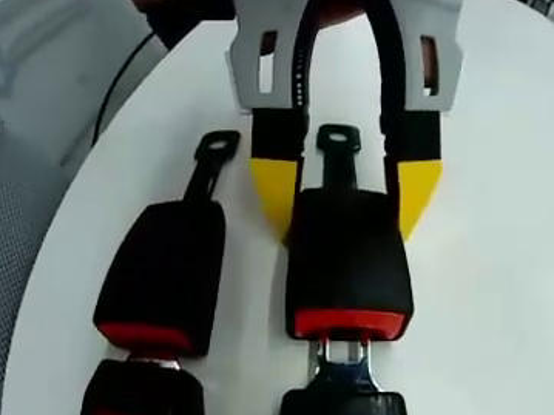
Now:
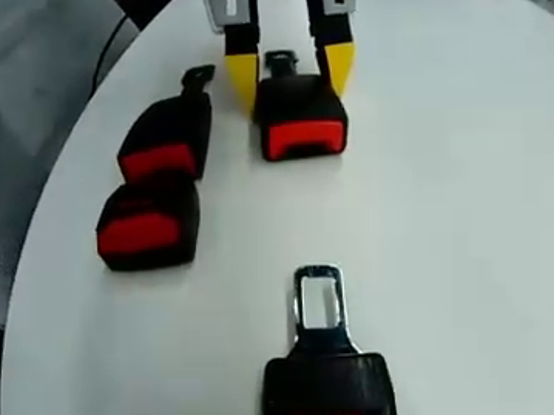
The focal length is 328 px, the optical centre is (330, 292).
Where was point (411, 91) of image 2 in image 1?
[485, 212]
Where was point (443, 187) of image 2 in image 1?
[506, 385]
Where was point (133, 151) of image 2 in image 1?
[112, 316]
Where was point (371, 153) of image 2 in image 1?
[429, 331]
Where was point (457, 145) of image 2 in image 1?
[531, 310]
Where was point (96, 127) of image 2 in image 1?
[87, 206]
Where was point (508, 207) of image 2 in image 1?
out of view
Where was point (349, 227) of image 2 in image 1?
out of view
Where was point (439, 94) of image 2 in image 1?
[517, 217]
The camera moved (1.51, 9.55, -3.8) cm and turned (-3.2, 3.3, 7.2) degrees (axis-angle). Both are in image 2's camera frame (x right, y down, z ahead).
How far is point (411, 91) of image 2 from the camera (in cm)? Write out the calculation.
Match in image 1: (485, 212)
Lens distortion: too large to triangulate
Depth by eye ≈ 23.8 cm
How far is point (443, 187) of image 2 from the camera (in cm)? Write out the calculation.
Match in image 1: (506, 385)
Lens distortion: too large to triangulate
Depth by eye ≈ 19.3 cm
